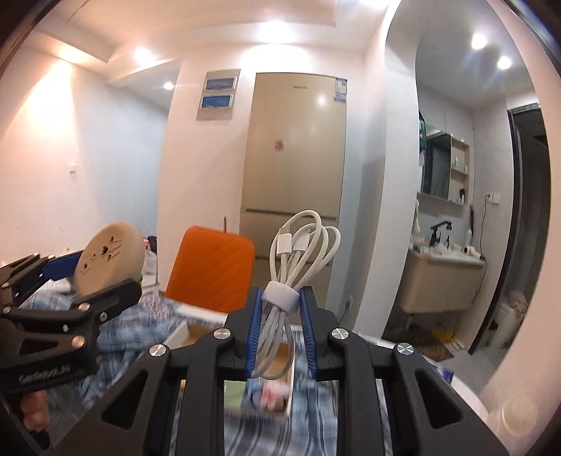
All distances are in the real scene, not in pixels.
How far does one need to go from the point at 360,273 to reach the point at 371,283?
0.134m

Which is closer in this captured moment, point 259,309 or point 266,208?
point 259,309

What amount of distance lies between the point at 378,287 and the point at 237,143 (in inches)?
56.20

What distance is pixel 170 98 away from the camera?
2.393m

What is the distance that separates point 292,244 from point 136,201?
3.429m

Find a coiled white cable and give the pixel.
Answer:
(297, 259)

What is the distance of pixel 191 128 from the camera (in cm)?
152.8

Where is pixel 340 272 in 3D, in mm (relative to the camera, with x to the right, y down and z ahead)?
(481, 285, 1670)

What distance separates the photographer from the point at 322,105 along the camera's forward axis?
0.976 m

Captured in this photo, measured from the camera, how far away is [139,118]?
7.666ft

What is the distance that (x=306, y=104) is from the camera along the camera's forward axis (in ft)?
3.217

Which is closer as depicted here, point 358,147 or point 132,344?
point 132,344

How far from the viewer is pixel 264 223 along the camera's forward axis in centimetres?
111.5

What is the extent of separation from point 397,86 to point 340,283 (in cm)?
153.6

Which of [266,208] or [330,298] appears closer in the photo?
[266,208]

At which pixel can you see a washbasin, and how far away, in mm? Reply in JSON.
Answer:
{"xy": [445, 277], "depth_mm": 1131}

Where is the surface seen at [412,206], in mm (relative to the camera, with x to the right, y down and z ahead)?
(782, -181, 1099)

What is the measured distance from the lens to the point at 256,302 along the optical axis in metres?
0.102

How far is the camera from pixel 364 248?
1.337 m
